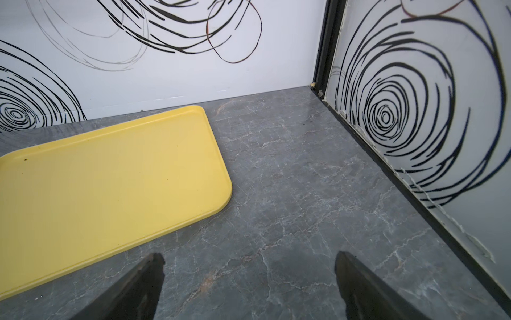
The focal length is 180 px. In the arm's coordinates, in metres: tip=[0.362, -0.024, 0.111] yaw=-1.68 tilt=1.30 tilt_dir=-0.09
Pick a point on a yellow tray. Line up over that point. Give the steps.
Yellow tray: at (100, 190)
Spot straight below the gripper: (257, 306)
Gap right in the picture ≈ -0.231 m
Gap up in the picture ≈ 0.136 m
Picture right, in the arm's axes = (cos(yaw), sin(yaw)) = (cos(-1.68), sin(-1.68)) = (-0.109, -0.994)
Picture up, in the arm's axes = (-sin(yaw), cos(yaw)) = (0.994, -0.109)
Move = gap right × picture right + gap up × picture up = -0.231 × (-0.109, -0.994) + 0.136 × (0.994, -0.109) = (0.160, 0.215) m
Goal = tip + move = (0.362, -0.024) + (0.160, 0.215) = (0.522, 0.191) m
Distance to move = √(0.160² + 0.215²) = 0.268 m
Lined up before the move (within 0.02 m)? 0.268 ≥ 0.02, so no
